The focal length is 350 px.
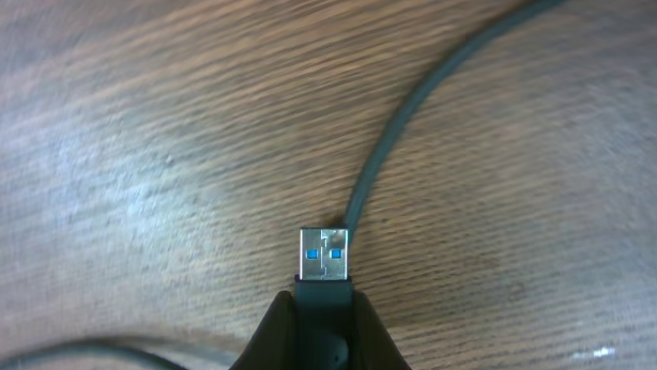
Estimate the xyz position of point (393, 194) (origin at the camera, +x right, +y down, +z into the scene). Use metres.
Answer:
(0.017, 0.002, 0.094)

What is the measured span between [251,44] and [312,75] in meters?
0.019

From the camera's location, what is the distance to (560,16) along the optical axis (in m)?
0.085

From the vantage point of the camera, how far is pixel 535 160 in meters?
0.090

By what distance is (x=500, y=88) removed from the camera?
0.290ft

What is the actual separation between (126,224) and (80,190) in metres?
0.017

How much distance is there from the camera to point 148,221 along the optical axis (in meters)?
0.101

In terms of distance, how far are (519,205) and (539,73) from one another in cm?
3.4

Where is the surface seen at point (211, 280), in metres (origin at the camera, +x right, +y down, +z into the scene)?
(-0.034, 0.028, 0.102)

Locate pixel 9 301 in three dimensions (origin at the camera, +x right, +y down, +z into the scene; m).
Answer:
(-0.102, 0.037, 0.109)

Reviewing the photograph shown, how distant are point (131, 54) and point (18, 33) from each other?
3.4 cm

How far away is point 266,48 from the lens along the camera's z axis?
92 mm

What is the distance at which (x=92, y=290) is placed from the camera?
106 mm

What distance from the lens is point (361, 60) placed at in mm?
91

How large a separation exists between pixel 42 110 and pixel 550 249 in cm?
14.9

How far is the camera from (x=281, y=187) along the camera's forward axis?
9.6cm

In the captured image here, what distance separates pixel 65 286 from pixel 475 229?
0.123 meters

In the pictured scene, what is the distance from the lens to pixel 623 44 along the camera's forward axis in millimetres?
85
